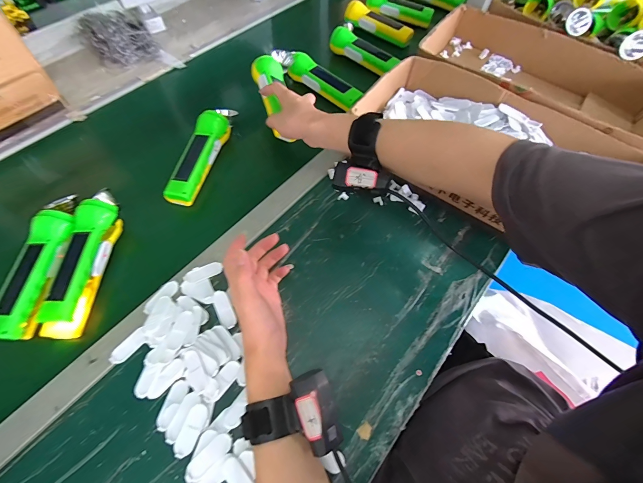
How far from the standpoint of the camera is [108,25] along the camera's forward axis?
2.166 ft

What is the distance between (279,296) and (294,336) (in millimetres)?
52

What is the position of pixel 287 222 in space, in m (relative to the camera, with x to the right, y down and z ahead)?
(-0.051, -0.029, 0.469)

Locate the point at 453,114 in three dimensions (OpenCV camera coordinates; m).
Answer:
(0.231, -0.224, 0.538)

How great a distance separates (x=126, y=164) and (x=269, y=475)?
2.378ft

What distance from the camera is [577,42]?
0.600 m

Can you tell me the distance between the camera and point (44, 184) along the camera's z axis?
0.621 metres

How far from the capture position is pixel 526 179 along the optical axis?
0.267 m

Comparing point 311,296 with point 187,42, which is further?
point 187,42

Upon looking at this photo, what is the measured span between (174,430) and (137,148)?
69.1 centimetres

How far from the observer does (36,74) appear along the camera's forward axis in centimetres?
50.1

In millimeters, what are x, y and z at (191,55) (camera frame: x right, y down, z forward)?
(-290, -416, 684)

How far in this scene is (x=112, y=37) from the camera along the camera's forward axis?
63.7 cm

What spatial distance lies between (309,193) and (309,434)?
333 millimetres

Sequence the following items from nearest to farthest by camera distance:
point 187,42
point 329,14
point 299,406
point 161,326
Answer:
point 299,406
point 161,326
point 187,42
point 329,14

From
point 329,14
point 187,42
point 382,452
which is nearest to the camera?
point 382,452

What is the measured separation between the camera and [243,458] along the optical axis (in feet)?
1.058

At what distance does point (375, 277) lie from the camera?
0.430 meters

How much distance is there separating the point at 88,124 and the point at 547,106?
2.844ft

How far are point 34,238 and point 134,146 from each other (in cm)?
43.4

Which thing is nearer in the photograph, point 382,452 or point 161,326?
point 382,452

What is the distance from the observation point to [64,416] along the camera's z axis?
0.341m

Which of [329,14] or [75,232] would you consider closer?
[75,232]
